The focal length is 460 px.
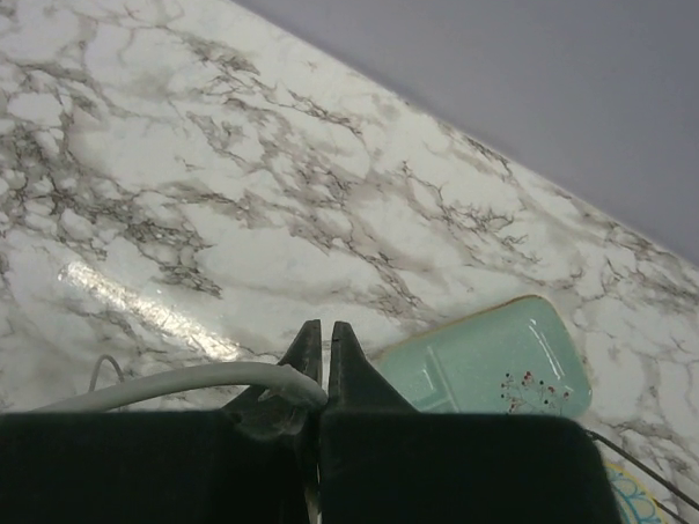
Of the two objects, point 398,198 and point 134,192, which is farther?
point 398,198

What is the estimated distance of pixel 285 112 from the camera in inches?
21.19

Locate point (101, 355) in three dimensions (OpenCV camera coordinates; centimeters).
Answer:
(-23.7, 8.9, 42.8)

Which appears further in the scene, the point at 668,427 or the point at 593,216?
the point at 593,216

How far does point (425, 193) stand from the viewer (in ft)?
1.77

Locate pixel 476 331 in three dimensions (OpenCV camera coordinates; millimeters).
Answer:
(134, 73, 481)

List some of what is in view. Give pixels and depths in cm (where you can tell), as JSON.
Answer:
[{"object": "tray", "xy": [482, 358], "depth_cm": 48.0}, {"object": "thin grey cable", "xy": [170, 383]}]

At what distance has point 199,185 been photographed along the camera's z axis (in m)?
0.49

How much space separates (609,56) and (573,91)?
0.169ft

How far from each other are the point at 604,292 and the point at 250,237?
0.42 m

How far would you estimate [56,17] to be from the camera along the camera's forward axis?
1.718 ft

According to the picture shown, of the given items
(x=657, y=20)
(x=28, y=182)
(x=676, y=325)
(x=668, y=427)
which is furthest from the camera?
(x=676, y=325)

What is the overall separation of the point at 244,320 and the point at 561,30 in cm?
40.6

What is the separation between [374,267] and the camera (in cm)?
50.0

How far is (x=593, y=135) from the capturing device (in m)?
0.49

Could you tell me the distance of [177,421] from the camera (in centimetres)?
3.3

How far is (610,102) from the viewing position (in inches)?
17.63

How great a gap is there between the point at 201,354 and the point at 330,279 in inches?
5.92
